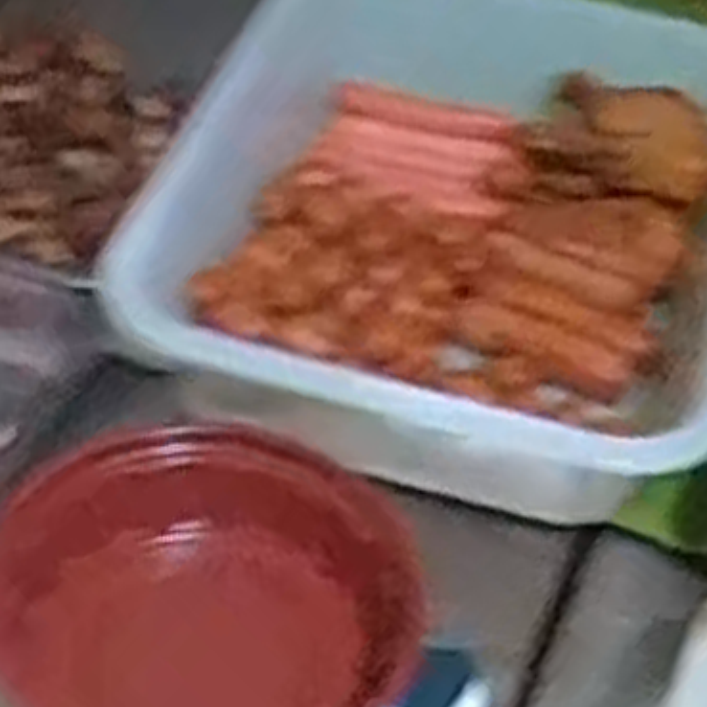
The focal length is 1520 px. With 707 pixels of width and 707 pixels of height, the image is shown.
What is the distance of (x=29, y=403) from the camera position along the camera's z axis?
30.49 inches

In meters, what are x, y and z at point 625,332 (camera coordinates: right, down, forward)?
(0.145, -0.011, 0.822)

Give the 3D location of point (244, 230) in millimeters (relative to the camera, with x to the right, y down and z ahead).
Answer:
(-60, -67, 838)

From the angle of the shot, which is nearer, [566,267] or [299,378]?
[299,378]

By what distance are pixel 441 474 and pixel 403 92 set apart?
1.115ft

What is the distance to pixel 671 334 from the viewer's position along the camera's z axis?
0.815 m

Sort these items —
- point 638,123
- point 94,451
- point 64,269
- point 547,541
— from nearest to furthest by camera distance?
1. point 94,451
2. point 547,541
3. point 64,269
4. point 638,123

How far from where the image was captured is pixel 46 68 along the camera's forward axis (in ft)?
3.125

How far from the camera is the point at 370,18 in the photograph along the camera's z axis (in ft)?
3.316

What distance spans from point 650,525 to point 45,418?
0.308m

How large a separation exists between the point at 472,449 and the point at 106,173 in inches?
12.70

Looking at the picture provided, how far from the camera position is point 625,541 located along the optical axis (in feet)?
2.462

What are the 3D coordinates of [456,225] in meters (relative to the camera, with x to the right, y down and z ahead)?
(0.058, -0.072, 0.873)

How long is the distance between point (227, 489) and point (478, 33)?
45.4 centimetres

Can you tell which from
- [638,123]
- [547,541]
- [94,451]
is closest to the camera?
[94,451]

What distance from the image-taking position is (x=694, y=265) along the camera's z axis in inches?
32.77

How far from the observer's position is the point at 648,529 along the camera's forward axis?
2.461ft

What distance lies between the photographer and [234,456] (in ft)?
2.105

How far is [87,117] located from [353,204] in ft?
0.549

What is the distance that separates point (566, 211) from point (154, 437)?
34.1 cm

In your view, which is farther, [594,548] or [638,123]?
[638,123]

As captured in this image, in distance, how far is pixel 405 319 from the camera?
0.776 metres

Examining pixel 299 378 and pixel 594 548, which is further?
pixel 594 548
